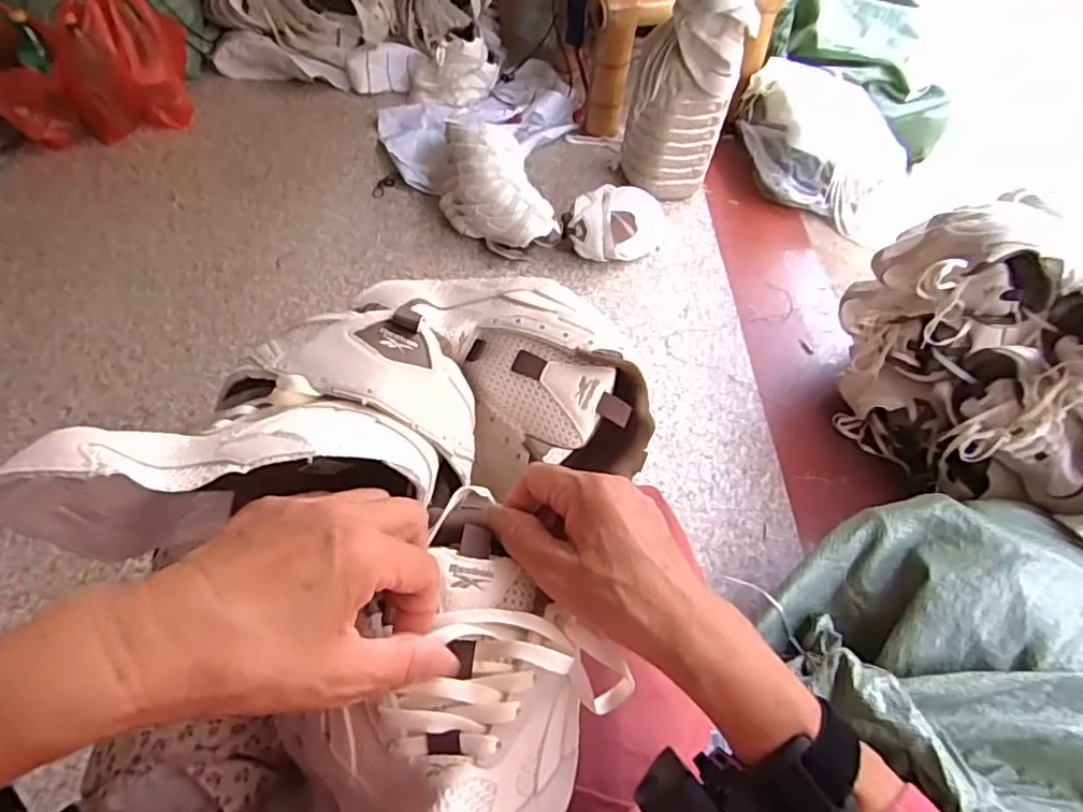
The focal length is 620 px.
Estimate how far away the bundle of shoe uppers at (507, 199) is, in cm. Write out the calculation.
Opposite edges: (453, 122), (521, 258)
Physical span ≈ 31.6 cm
Span in pixels = √((521 − 453)² + (258 − 122)²) = 152 px
Depth = focal length × physical span ÷ span in pixels = 620 × 31.6 ÷ 152 = 128.9 cm
